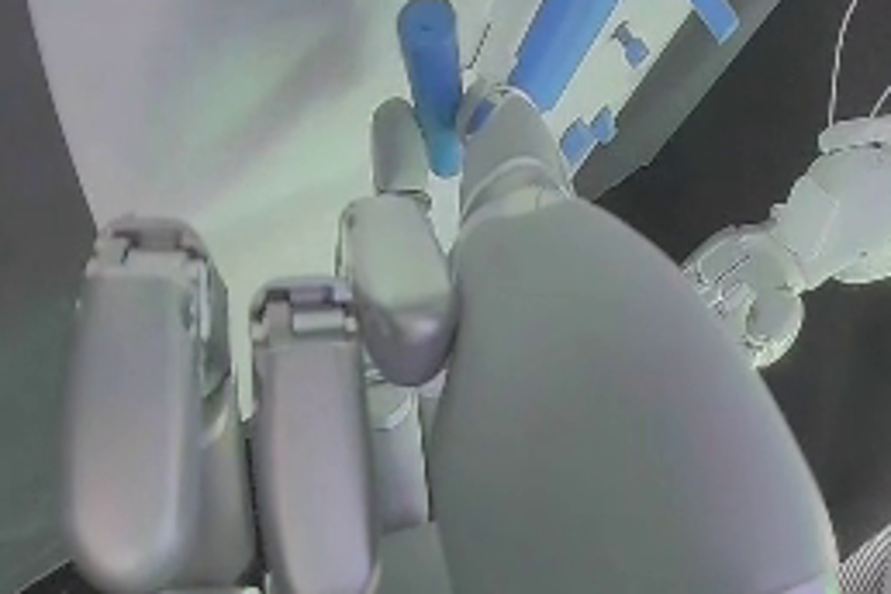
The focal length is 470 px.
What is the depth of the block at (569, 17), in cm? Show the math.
Physical size ~ 2.2 cm
Endpoints: (544, 2), (598, 34)
Size in the image = sqrt((598 - 544)**2 + (34 - 2)**2) = 63 px
Depth = focal length * physical size / size in the image = 470 * 2.2 / 63 = 16.4 cm
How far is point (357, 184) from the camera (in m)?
0.194
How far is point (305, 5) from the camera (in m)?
0.112
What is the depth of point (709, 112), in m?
0.722
